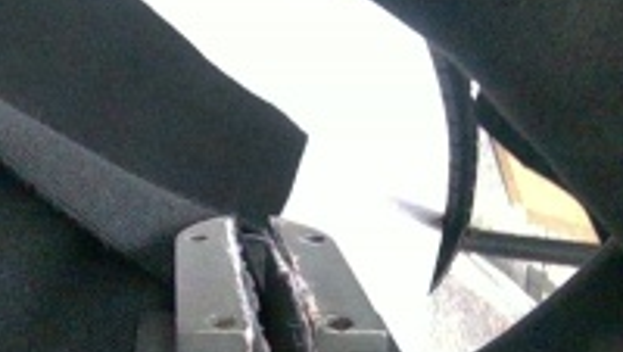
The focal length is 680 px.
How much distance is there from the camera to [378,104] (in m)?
0.32

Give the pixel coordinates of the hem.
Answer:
(45, 182)

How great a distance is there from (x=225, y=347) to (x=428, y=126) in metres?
0.27

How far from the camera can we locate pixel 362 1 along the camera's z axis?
35.4 cm

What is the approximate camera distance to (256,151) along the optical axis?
0.25 m

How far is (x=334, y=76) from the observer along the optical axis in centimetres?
30.5

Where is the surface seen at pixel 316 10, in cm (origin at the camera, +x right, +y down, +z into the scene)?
(0.0, -7.5, 32.1)

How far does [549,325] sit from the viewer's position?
43.0cm

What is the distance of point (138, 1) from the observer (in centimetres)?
24.2

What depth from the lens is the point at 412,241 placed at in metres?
0.28

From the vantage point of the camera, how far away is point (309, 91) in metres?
0.29

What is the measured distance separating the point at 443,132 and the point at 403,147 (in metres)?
0.04

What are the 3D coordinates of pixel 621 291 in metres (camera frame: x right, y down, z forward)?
(0.163, 0.063, 0.392)
